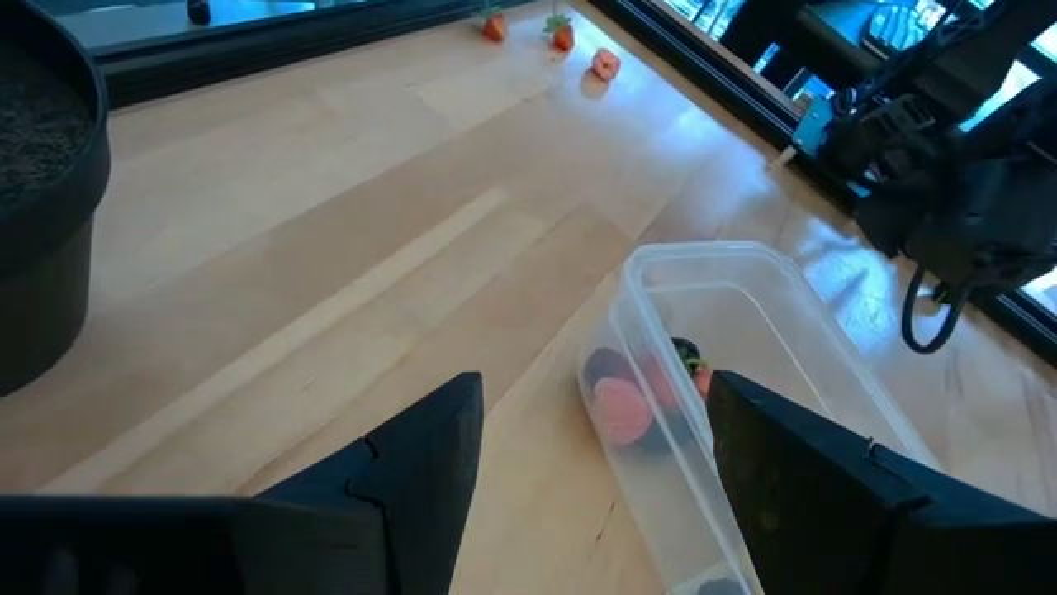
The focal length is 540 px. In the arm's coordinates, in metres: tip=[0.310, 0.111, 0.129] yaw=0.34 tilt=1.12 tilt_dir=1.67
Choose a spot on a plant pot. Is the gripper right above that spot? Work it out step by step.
Plant pot: at (53, 106)
Going straight down, the gripper lands at: (397, 571)
Error right in the picture ≈ -0.147 m
Error up in the picture ≈ 0.097 m
Picture right, in the arm's axes = (cos(yaw), sin(yaw)) = (cos(0.34), sin(0.34)) = (0.943, 0.333)
Picture up, in the arm's axes = (-sin(yaw), cos(yaw)) = (-0.333, 0.943)
Move = error right × picture right + error up × picture up = -0.147 × (0.943, 0.333) + 0.097 × (-0.333, 0.943) = (-0.171, 0.043) m
Goal = tip + move = (0.310, 0.111) + (-0.171, 0.043) = (0.139, 0.154) m
Length of the move = √((-0.171)² + 0.043²) = 0.176 m
Lined up (within 0.02 m)? 0.176 ≥ 0.02, so no
